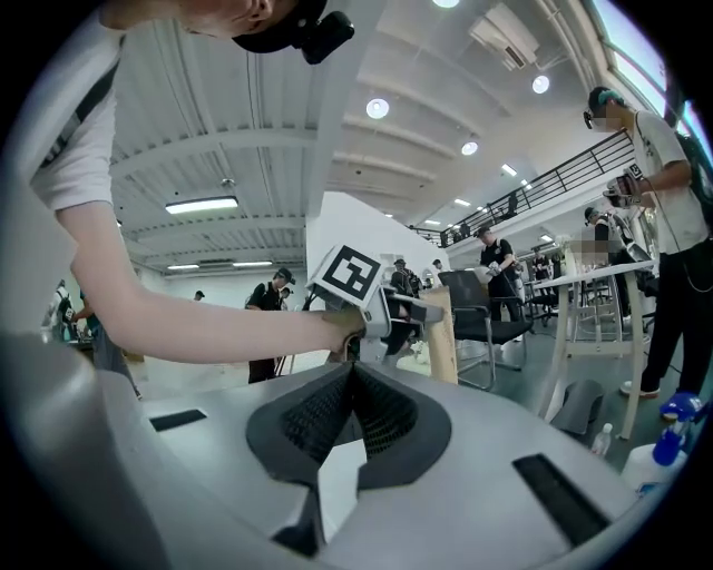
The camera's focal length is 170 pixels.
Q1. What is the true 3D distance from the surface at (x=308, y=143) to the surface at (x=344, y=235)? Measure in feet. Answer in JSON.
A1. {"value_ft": 6.6}

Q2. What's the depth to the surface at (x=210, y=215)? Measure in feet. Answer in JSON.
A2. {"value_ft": 7.8}

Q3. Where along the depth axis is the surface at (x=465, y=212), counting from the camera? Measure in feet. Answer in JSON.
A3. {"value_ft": 20.7}

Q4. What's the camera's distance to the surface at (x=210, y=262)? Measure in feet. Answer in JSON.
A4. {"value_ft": 13.0}

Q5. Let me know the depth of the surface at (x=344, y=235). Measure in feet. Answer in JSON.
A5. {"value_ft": 10.9}

